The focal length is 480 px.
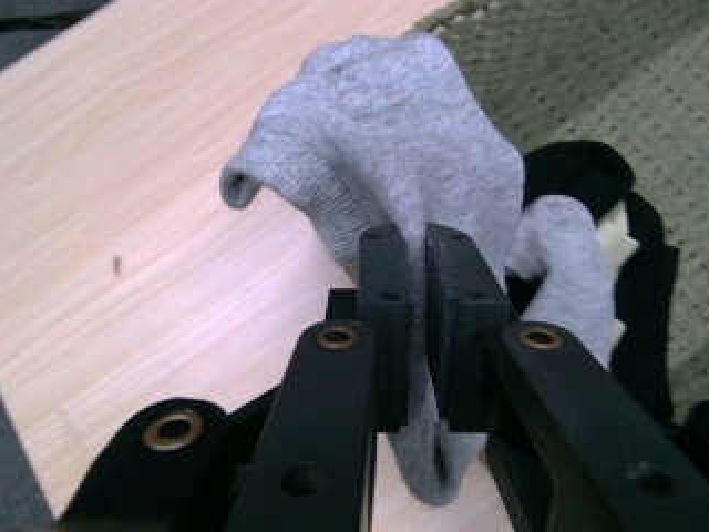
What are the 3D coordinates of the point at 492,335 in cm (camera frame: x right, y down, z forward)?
(2.5, 1.2, 8.4)

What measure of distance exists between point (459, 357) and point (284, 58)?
1.164 ft

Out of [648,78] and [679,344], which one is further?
[648,78]

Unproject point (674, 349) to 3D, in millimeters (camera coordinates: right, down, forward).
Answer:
(195, 51, 282)

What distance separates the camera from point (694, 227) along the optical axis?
0.300 m

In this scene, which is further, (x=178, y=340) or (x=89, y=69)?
(x=89, y=69)

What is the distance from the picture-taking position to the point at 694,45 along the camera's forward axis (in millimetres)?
335

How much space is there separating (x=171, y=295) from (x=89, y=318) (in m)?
0.061

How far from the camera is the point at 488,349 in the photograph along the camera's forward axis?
84 mm

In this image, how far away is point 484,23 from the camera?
26.8 centimetres

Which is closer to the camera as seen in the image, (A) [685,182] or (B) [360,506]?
(B) [360,506]

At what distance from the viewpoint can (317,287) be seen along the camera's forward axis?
0.328 m

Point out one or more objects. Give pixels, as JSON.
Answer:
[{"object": "grey sock", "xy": [397, 156]}]

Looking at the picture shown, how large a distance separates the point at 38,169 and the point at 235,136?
0.520 ft

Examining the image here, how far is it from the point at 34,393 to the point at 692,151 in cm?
47.7

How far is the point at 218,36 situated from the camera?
0.397 metres

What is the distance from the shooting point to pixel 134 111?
388 mm

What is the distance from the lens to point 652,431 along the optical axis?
0.055 m
